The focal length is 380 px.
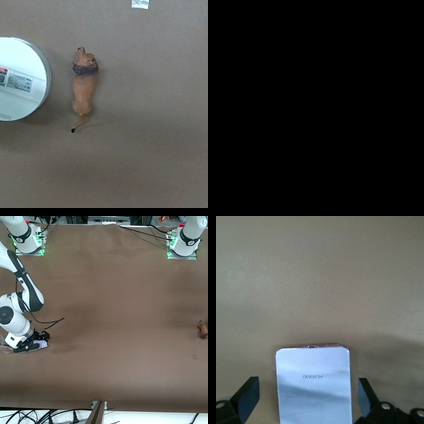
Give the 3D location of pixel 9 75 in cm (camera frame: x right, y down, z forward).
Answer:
(-13.2, -3.9, 53.1)

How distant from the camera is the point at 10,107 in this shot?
53.0 cm

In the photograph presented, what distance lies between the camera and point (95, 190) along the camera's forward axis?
582mm

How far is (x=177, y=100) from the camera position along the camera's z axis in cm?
55.4

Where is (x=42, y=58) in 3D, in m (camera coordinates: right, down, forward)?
(-0.085, -0.064, 0.533)

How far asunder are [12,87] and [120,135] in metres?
0.17

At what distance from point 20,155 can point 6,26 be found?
0.19m

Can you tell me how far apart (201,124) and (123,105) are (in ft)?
0.40

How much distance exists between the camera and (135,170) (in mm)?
574

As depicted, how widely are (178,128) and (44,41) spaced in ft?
0.77

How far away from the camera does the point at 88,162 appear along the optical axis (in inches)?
22.64

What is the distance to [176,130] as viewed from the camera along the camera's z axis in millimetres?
561

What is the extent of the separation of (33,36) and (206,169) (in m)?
0.33

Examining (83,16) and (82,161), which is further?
(82,161)

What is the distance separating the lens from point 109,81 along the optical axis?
0.55 metres

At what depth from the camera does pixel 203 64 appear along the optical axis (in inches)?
21.39

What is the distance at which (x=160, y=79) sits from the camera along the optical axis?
55.0cm

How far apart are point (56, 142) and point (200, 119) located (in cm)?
22.0

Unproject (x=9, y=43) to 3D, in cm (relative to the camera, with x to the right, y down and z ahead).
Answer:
(-12.8, -8.1, 51.5)
